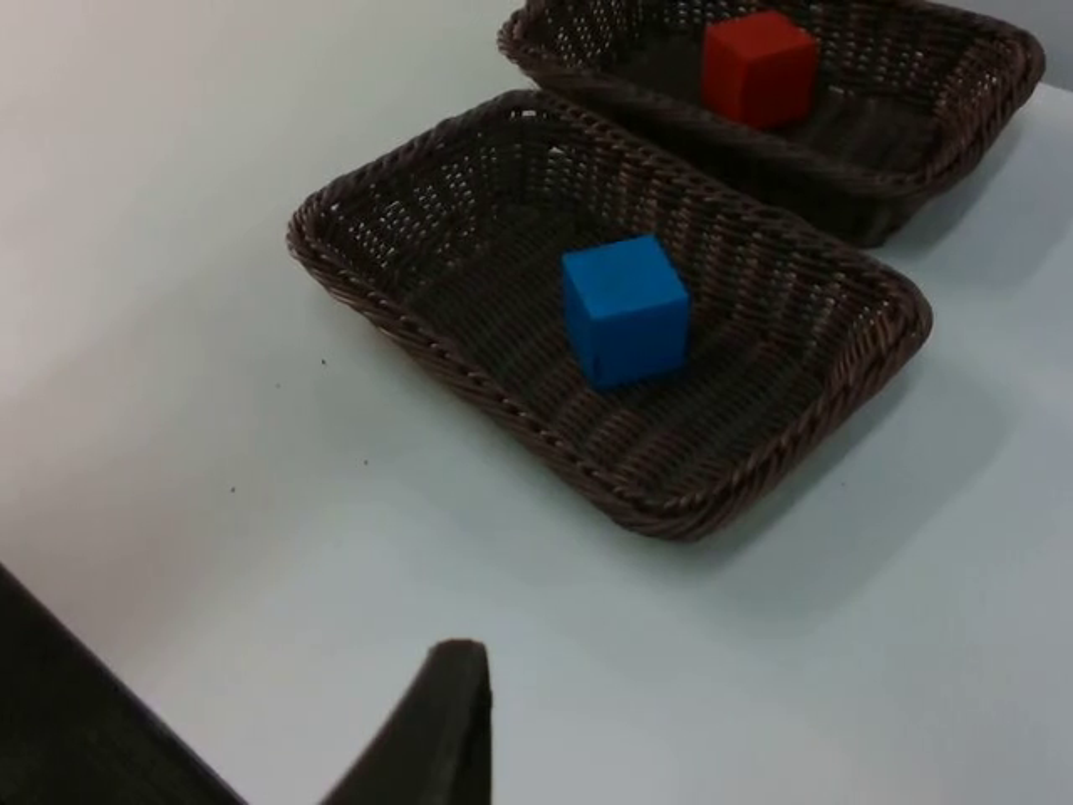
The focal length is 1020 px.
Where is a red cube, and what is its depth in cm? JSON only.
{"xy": [761, 67], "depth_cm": 60.6}
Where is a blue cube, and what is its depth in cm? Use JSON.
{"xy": [624, 311], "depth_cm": 47.7}
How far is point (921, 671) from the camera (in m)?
0.420
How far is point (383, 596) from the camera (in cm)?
45.6
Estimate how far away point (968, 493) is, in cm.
47.7
